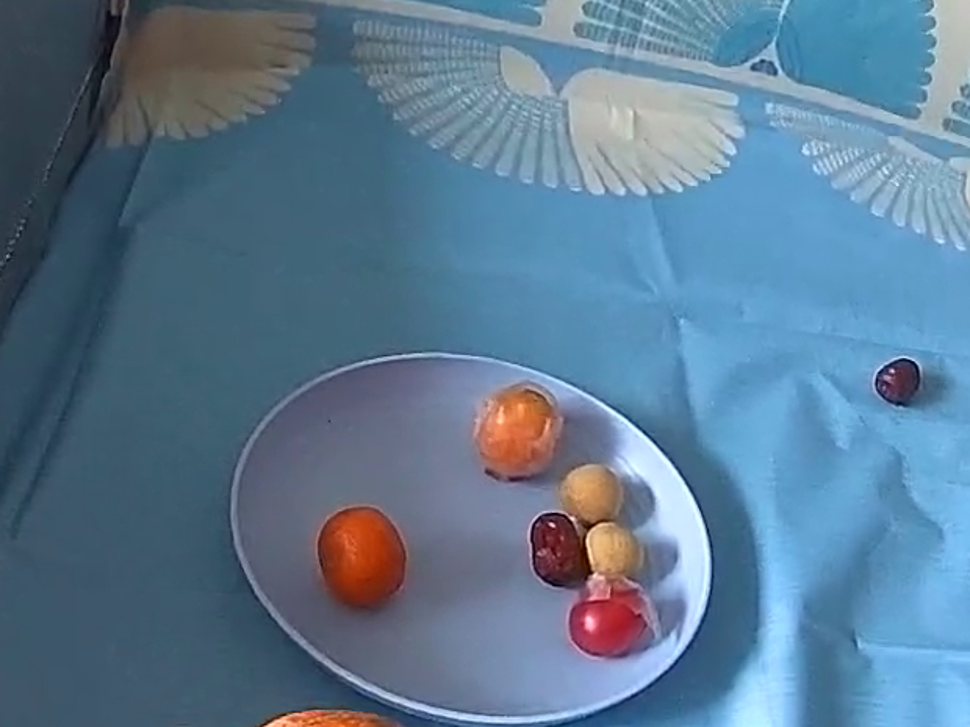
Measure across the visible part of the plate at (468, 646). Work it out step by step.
Physical size ≈ 19.0 cm
Edge pixels: (232, 489), (709, 591)
Size in pixels = √((709 - 232)² + (591 - 489)²) = 488 px
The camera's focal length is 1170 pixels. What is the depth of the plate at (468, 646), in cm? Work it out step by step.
Distance = focal length · physical size / size in pixels = 1170 · 19.0 / 488 = 45.6 cm
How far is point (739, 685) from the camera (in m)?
0.428
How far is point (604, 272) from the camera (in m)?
0.607
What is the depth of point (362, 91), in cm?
70.4
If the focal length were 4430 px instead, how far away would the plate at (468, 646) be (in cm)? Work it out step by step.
Distance = focal length · physical size / size in pixels = 4430 · 19.0 / 488 = 172.5 cm
